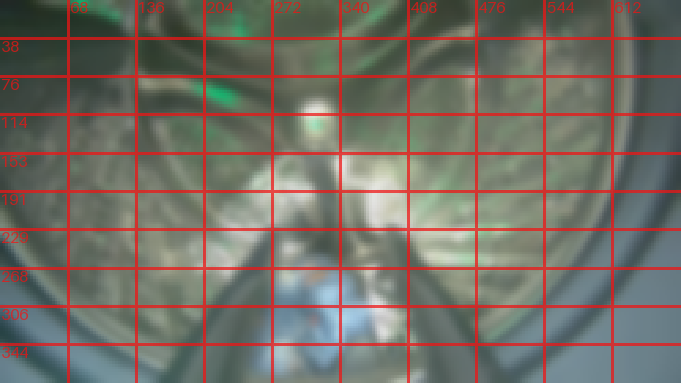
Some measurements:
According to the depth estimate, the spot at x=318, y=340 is 28.3 cm from the camera.
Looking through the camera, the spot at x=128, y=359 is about 15.3 cm away.
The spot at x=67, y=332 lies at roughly 13.5 cm from the camera.
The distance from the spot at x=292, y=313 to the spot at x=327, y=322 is 4.7 cm.
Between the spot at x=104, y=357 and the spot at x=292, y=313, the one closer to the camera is the spot at x=104, y=357.
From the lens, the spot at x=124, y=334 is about 15.6 cm away.
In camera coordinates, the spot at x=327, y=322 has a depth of 29.0 cm.
